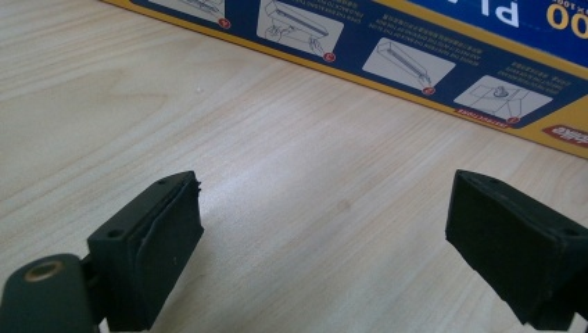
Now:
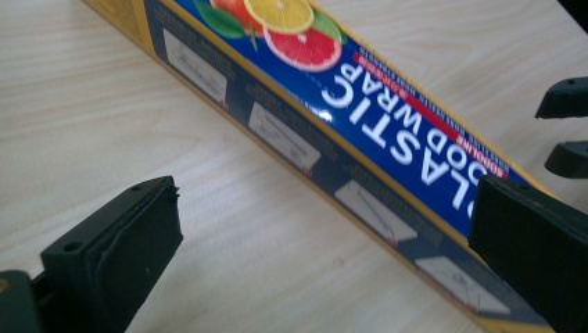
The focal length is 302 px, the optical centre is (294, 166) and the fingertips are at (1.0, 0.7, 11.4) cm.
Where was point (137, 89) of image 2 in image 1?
[91, 51]
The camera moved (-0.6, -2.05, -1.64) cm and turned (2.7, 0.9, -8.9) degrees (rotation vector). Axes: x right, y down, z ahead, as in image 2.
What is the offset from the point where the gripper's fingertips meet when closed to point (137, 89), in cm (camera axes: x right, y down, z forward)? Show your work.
Same point in image 1: (91, 51)
Lens distortion: small
Corrected for the turn = (91, 51) rotated by (-2.7, -0.9, 8.9) degrees = (107, 36)
Parallax in y = 36 - 89 = -53 px
Pixels from centre = 36 - 166 = -130 px
Depth = (focal length * move down - pixels from centre * move ahead) / parallax = (302 * (-2.05) - (-130) * (-1.64)) / (-53) = (-619.1 - 213.2) / (-53) = -832.3 / (-53) = 15.7 cm
Right of the camera = (x - centre x) * depth / focal length = (137 - 294) * 15.7 / 302 = -8.2 cm
Down from the camera = (y - centre y) * depth / focal length = (89 - 166) * 15.7 / 302 = -4.0 cm
Offset = (right, down, depth) - fingertips = (-8.2, -4.0, 15.7) - (1.0, 0.7, 11.4) = (-9.2, -4.7, 4.3) cm
Would the fingertips close on that exact spot? no
